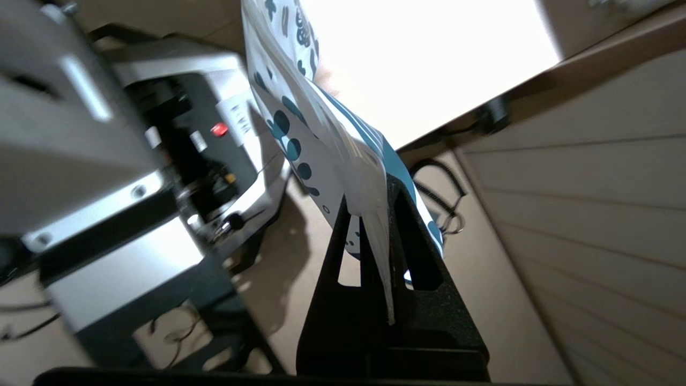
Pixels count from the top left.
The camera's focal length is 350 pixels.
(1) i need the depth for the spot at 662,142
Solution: About 50.7 centimeters
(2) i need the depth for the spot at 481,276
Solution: About 123.4 centimeters
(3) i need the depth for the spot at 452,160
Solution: About 117.6 centimeters
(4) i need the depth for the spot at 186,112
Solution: About 77.9 centimeters
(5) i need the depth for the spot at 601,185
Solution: About 66.2 centimeters
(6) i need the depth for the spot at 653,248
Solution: About 62.0 centimeters
